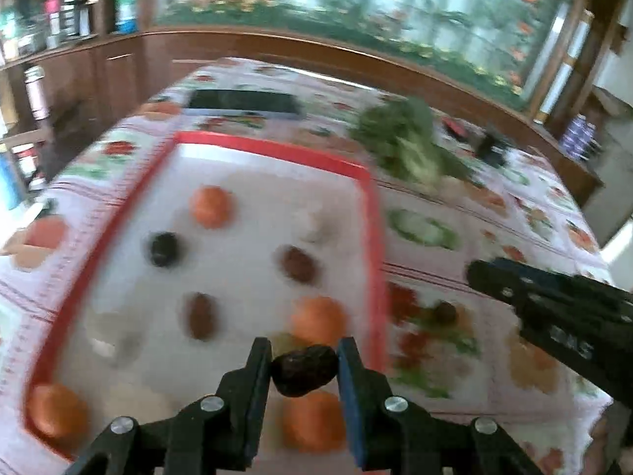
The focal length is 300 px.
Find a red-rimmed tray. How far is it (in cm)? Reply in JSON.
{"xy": [277, 150], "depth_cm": 28.6}
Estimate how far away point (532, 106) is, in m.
0.97
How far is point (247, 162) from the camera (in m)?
0.29
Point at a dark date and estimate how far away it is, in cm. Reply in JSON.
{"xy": [303, 374], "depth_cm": 11.1}
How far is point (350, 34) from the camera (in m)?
0.93
